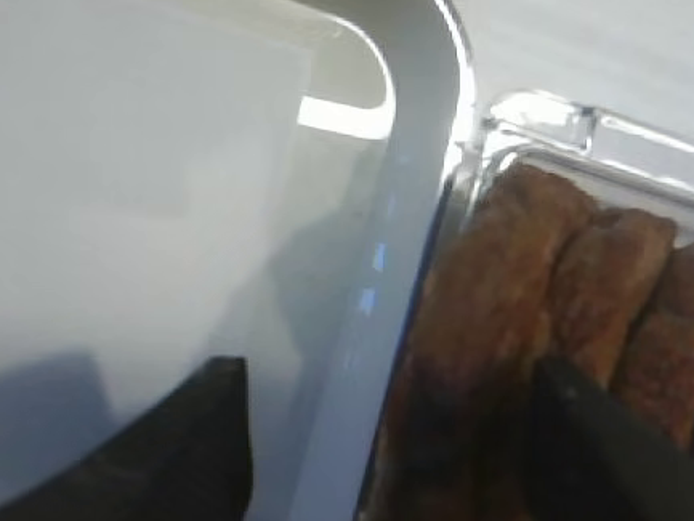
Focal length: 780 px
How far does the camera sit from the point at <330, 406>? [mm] 183 millimetres
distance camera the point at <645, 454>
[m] 0.086 metres
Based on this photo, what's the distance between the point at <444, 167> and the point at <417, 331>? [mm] 55 millimetres
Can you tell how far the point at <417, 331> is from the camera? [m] 0.119 metres
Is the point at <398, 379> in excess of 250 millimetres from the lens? no
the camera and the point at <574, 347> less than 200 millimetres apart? yes
